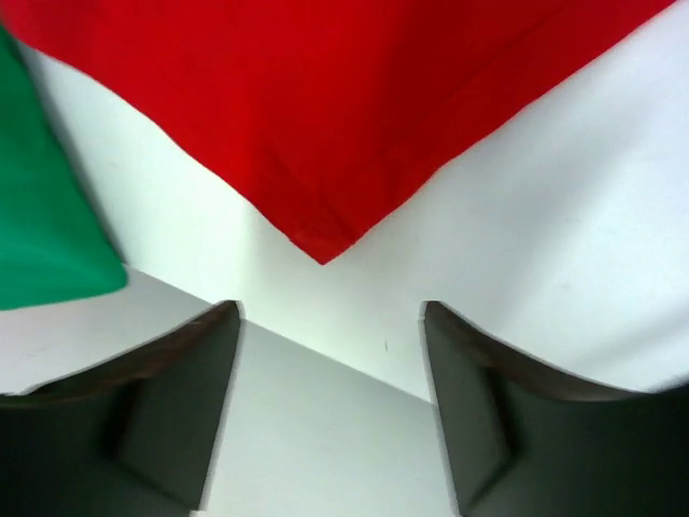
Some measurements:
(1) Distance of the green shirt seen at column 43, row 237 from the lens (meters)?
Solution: 0.221 meters
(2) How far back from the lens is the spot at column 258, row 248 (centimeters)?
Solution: 22.8 centimeters
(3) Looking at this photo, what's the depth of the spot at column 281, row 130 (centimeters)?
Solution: 16.1 centimeters
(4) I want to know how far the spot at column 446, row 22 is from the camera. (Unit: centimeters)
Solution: 11.2 centimeters
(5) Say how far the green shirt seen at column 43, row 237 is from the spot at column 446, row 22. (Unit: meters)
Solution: 0.224 meters
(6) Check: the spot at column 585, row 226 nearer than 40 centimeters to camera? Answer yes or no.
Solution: Yes
